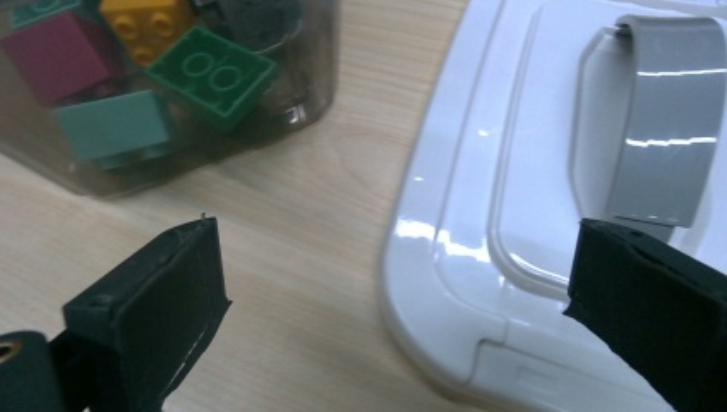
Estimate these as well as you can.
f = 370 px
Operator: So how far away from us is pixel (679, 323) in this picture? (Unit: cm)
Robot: 6.3cm.
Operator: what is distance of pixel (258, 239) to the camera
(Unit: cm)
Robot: 14.7cm.
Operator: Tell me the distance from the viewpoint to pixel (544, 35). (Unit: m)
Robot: 0.189m.
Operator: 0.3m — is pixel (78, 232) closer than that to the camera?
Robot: Yes.
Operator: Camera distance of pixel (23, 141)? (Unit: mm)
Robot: 127mm.
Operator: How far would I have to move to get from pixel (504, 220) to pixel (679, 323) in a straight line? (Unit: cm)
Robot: 7.6cm.
